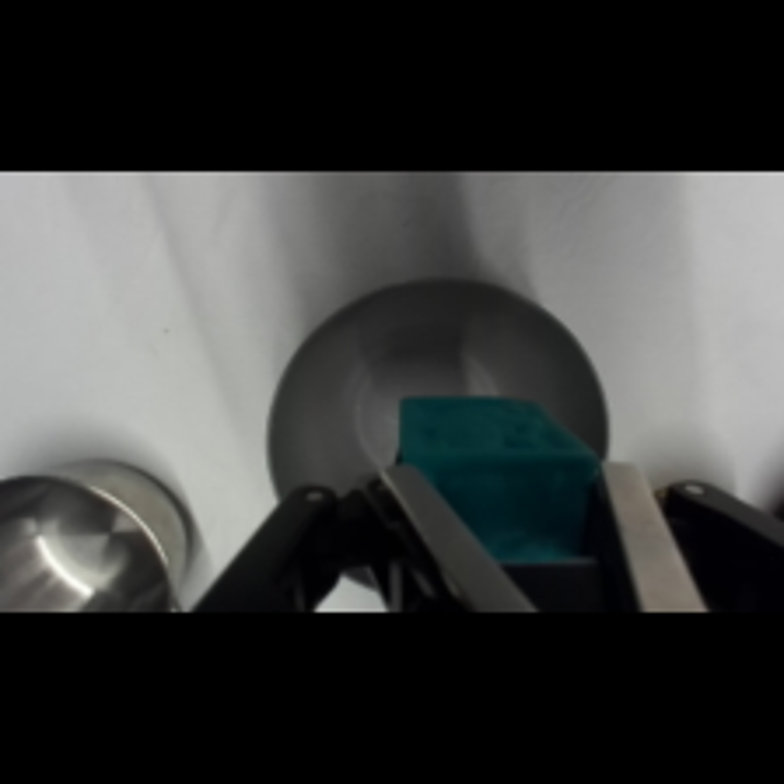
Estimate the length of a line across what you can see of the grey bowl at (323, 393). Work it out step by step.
Real size ≈ 15.6 cm
Opposite edges: (275, 401), (587, 359)
Size in the image = sqrt((587 - 275)^2 + (401 - 359)^2) = 315 px
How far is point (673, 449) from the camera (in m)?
0.281
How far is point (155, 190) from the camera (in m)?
0.242
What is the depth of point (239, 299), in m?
0.256
